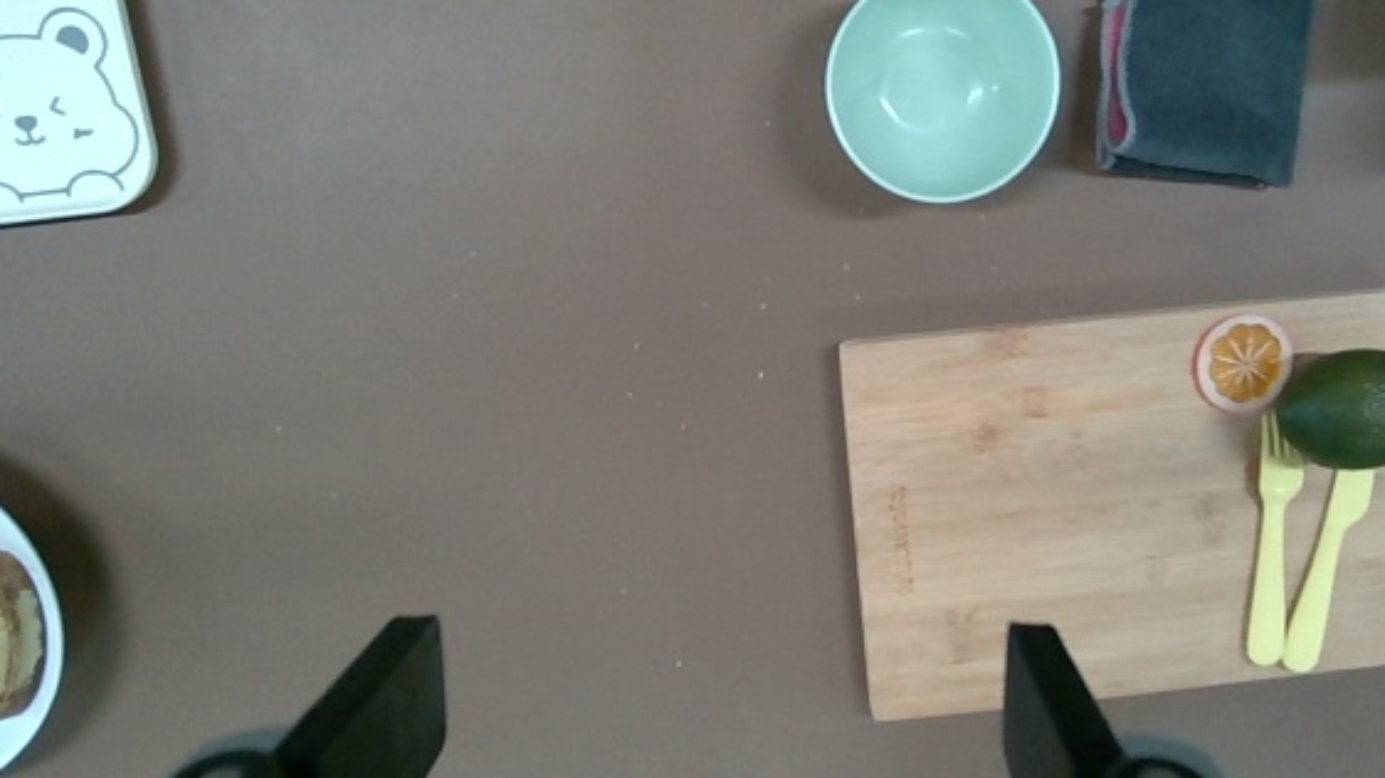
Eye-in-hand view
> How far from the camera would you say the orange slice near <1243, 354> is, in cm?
54.8 centimetres
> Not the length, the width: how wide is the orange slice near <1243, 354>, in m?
0.055 metres
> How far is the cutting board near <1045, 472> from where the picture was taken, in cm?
56.0 centimetres
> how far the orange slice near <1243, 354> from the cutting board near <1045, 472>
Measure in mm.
132 millimetres
